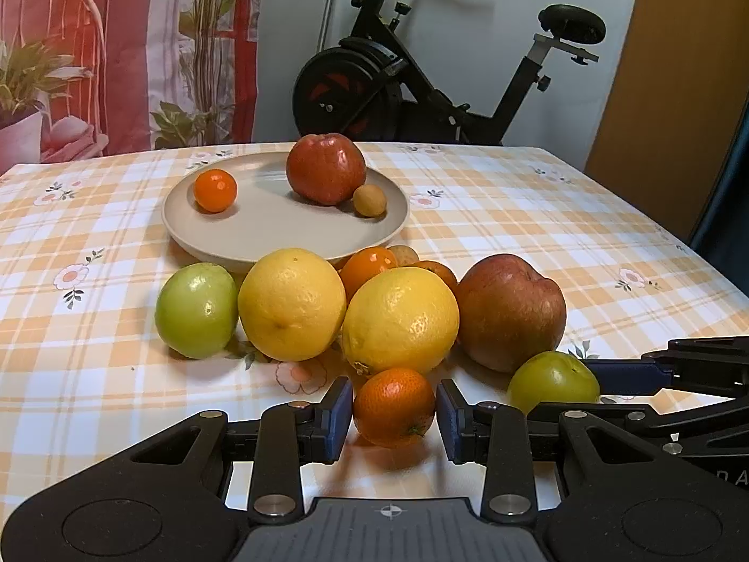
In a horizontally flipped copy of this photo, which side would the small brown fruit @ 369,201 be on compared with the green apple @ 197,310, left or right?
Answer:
Left.
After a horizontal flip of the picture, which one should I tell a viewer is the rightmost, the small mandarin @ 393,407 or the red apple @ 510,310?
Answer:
The small mandarin.
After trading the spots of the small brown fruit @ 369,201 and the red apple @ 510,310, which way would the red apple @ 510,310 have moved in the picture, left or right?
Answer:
Left.
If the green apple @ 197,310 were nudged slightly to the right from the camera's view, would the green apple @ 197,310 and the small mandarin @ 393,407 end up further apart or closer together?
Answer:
Closer together.
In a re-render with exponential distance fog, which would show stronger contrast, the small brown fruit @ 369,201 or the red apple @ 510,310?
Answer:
The red apple.
